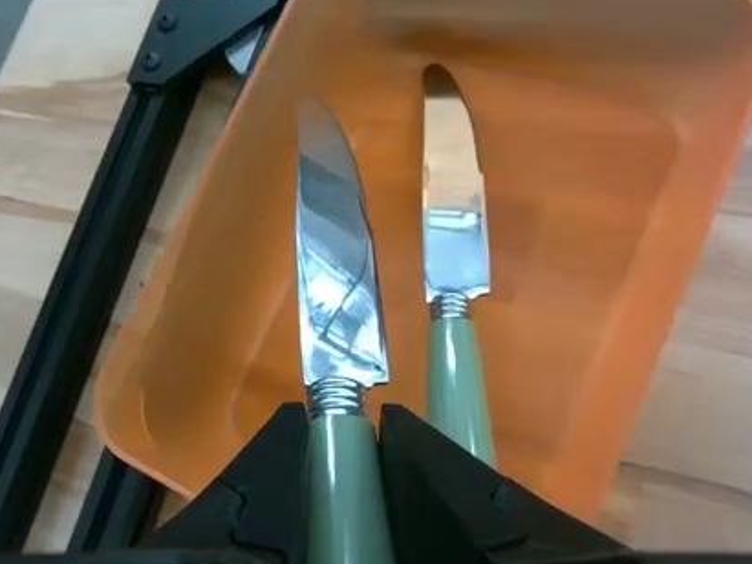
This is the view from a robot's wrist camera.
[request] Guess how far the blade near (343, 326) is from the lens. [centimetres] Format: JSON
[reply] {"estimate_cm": 10.4}
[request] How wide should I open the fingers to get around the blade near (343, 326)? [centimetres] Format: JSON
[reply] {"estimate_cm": 1.4}
